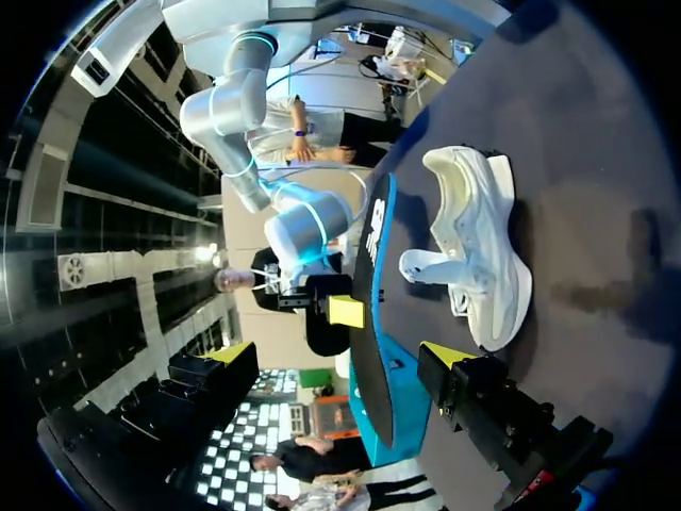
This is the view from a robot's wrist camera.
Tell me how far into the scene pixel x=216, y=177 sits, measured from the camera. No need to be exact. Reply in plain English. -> Close to 6.5 metres.
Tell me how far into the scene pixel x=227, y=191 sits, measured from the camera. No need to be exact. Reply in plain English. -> Close to 2.0 metres.
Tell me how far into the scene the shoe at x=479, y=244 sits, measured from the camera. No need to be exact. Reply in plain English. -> Close to 0.2 metres.
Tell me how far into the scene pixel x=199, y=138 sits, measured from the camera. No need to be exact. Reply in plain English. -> Close to 0.4 metres.
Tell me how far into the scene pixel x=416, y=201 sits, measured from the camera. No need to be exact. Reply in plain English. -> Close to 0.5 metres.
